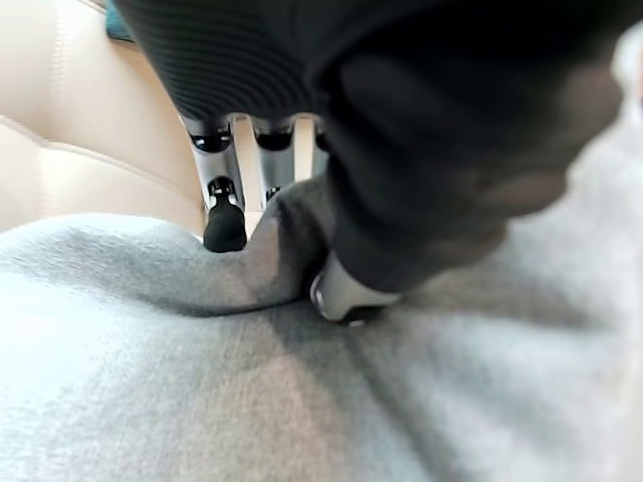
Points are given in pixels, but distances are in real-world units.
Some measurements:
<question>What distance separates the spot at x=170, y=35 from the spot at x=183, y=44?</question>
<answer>3 mm.</answer>
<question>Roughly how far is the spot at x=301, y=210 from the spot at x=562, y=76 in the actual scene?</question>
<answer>66 mm.</answer>
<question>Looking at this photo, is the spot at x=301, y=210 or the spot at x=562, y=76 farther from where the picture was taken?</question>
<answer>The spot at x=301, y=210.</answer>
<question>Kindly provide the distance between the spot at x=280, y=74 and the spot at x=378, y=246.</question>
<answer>46 mm.</answer>
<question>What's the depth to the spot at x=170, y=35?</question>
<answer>67 mm.</answer>
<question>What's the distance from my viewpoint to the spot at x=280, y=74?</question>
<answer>73 mm.</answer>
